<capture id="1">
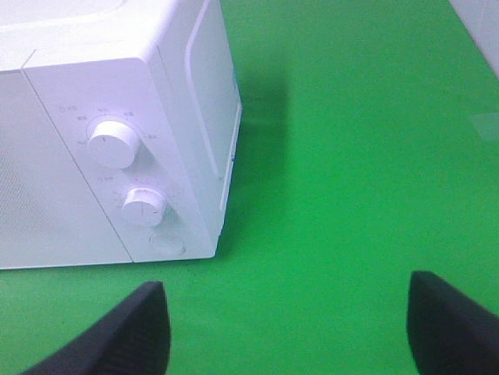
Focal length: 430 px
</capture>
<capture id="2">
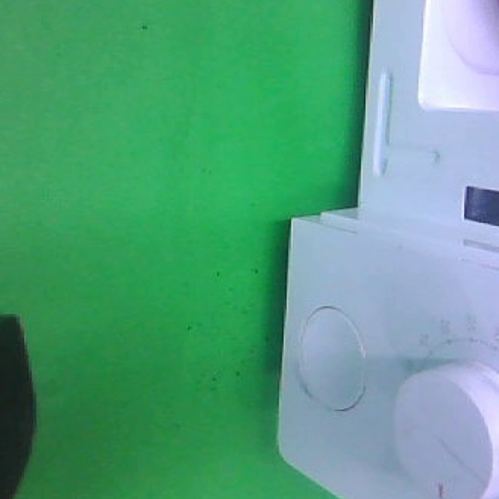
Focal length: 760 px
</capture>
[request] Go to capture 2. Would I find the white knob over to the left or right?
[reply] right
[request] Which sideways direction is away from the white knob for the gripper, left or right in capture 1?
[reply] right
